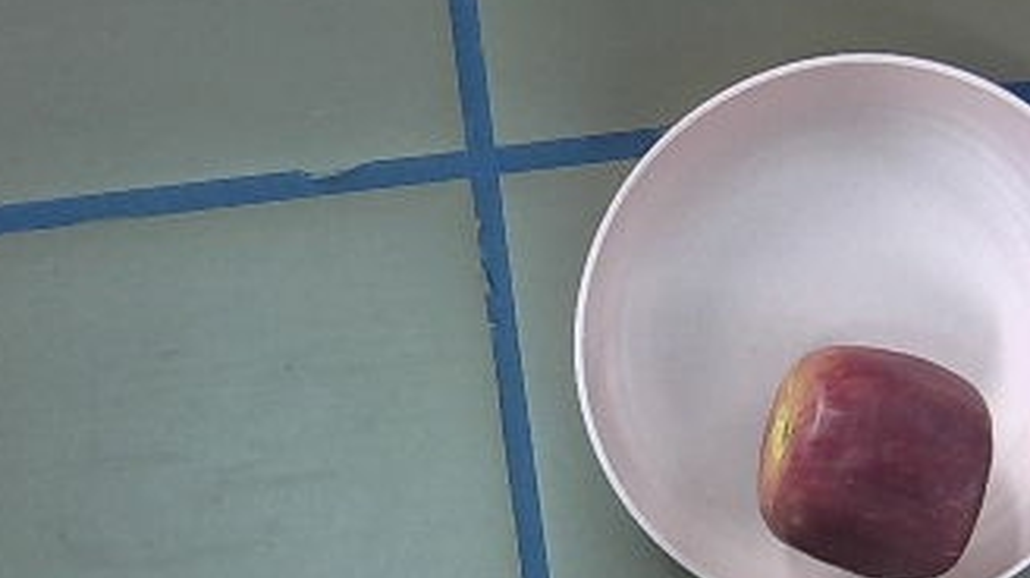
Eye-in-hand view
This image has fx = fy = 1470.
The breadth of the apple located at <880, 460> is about 7.2 cm.
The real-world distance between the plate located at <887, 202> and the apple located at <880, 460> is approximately 10.6 cm.
